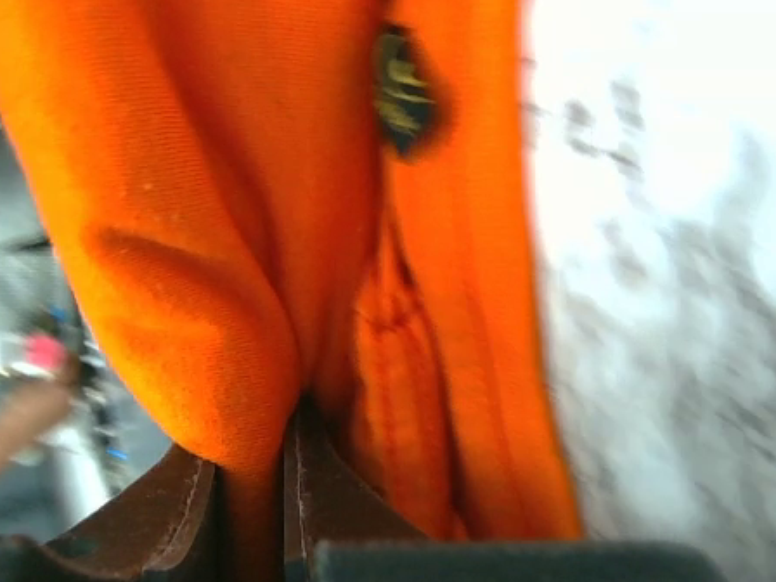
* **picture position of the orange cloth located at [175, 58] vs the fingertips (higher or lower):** Higher
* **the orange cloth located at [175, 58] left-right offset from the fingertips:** Left 1.2 cm
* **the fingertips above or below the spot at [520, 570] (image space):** Above
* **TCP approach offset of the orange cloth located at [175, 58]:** 1.9 cm
